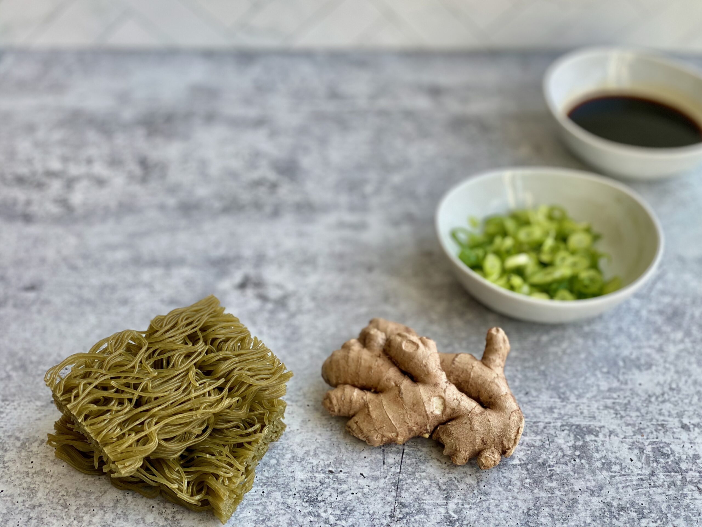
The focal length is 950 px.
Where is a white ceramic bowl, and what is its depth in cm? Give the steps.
Position in the image: (581, 205)
Opposite edges: (436, 218), (661, 247)
Apparent size = √((661 − 436)² + (247 − 218)²) = 227 px
True size ≈ 12.3 cm
Distance = focal length × true size ÷ apparent size = 950 × 12.3 ÷ 227 = 51.5 cm
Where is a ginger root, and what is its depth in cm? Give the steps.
Position in the image: (424, 393)
Opposite edges: (323, 364), (522, 419)
Apparent size = √((522 − 323)² + (419 − 364)²) = 206 px
True size ≈ 9.3 cm
Distance = focal length × true size ÷ apparent size = 950 × 9.3 ÷ 206 = 42.9 cm
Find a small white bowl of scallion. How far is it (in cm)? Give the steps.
Position in the image: (548, 241)
Opposite edges: (438, 230), (661, 254)
Apparent size = √((661 − 438)² + (254 − 230)²) = 224 px
True size ≈ 11.9 cm
Distance = focal length × true size ÷ apparent size = 950 × 11.9 ÷ 224 = 50.5 cm
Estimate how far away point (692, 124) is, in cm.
58.2
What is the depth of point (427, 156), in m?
0.59
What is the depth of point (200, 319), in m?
0.43
